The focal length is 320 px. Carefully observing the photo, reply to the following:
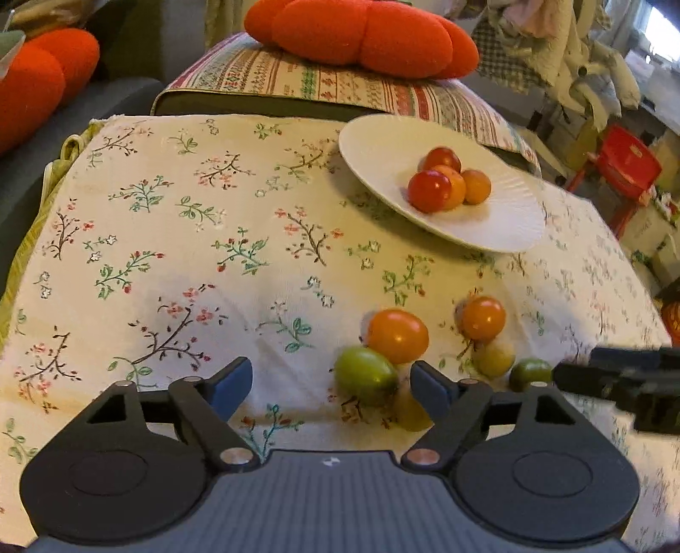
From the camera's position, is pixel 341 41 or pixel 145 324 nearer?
pixel 145 324

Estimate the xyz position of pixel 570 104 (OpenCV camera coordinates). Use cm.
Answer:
(94.8, -73.4, 81.2)

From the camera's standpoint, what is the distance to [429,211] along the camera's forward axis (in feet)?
0.799

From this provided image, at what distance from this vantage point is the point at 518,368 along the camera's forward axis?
0.588 ft

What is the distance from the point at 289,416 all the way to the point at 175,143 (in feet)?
0.867

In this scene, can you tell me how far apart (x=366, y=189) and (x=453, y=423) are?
24.0 cm

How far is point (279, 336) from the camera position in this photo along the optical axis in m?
0.180

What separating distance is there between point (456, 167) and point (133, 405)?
1.046ft

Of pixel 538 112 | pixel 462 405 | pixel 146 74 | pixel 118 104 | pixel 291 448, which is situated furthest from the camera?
pixel 538 112

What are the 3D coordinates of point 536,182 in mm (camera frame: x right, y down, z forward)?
(315, -165, 390)

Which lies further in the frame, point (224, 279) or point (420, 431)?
point (224, 279)

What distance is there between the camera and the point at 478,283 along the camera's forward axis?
0.777 feet

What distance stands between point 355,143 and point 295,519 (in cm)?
28.6

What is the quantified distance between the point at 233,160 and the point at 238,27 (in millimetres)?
1728

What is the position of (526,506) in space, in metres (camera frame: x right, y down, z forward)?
(0.035, 0.039, 0.039)

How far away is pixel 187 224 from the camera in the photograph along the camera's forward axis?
0.713ft

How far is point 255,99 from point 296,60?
11.0 cm

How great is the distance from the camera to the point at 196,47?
0.428 metres

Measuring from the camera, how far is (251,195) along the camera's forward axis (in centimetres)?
24.7

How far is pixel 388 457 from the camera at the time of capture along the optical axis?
60 mm

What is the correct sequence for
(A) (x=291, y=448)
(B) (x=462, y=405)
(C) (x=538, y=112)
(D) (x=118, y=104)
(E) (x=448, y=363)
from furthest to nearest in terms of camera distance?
1. (C) (x=538, y=112)
2. (D) (x=118, y=104)
3. (E) (x=448, y=363)
4. (A) (x=291, y=448)
5. (B) (x=462, y=405)

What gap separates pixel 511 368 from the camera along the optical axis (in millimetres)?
192

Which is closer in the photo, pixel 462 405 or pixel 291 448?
pixel 462 405
